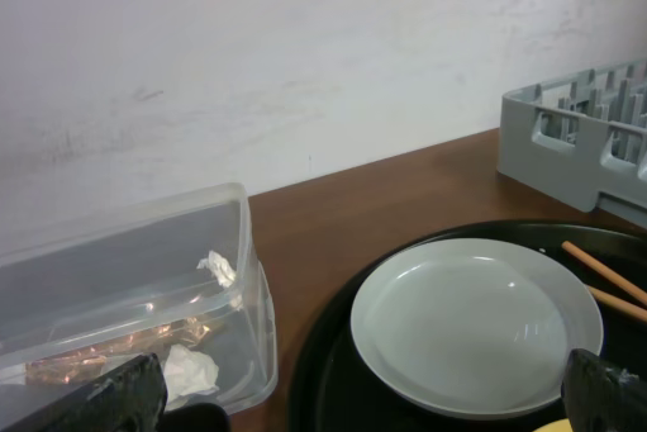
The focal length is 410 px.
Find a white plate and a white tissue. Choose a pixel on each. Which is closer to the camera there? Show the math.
White plate: pixel (474, 312), depth ≈ 34.5 cm
White tissue: pixel (190, 368), depth ≈ 26.9 cm
Compare the depths: 26.9 < 34.5
Closer to the camera: white tissue
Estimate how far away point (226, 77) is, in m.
0.539
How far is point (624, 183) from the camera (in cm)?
40.1
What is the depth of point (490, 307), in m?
0.346
